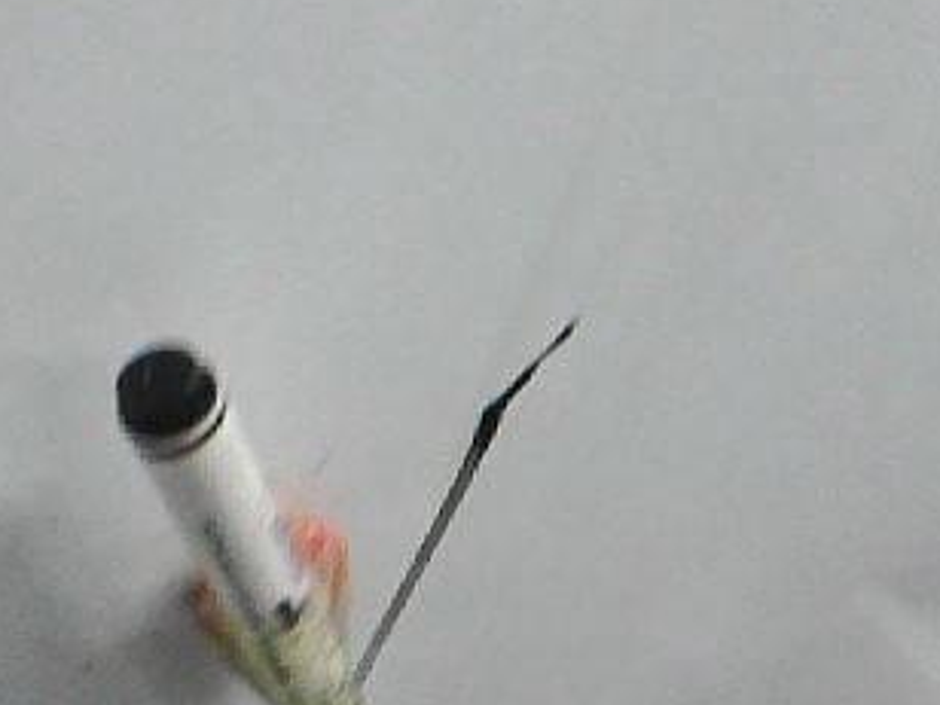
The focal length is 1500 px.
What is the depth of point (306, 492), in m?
0.276
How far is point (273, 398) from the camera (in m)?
0.256
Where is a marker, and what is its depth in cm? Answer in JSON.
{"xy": [285, 627], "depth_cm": 25.3}
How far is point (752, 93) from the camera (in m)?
0.283
